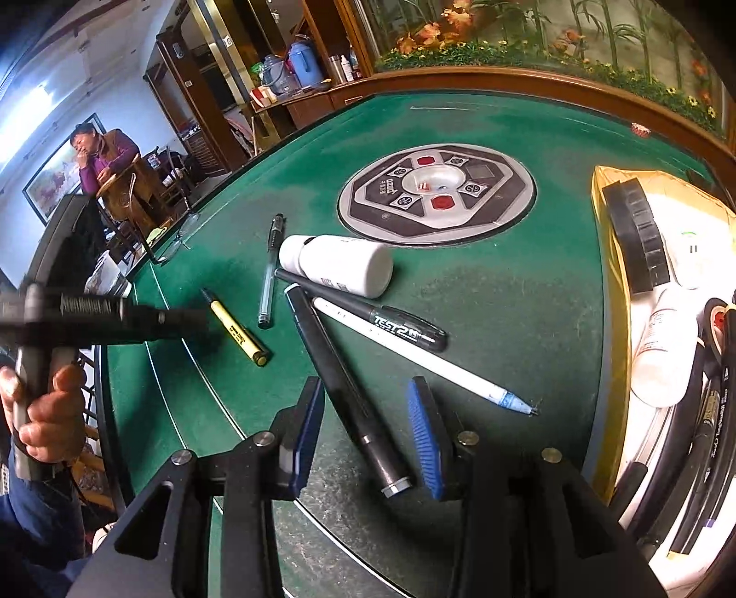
Of point (x=163, y=110) and point (x=445, y=466), which is a longer way from the camera?

Point (x=163, y=110).

distance camera point (x=181, y=177)
Use centimeters. No need to be exact. Write numbers in words.

Two hundred sixty-six centimetres.

In this image, which is closer: point (x=481, y=359) or point (x=279, y=393)?

Point (x=481, y=359).

Need depth of point (x=553, y=232) from the camera. Use centimeters. No need to be exact. Write numbers in words.

Seventeen centimetres.

How far is point (x=146, y=191) from where the picture was taken in centimeters? No need to be exact. Write numbers in words.

One hundred twenty-five centimetres.

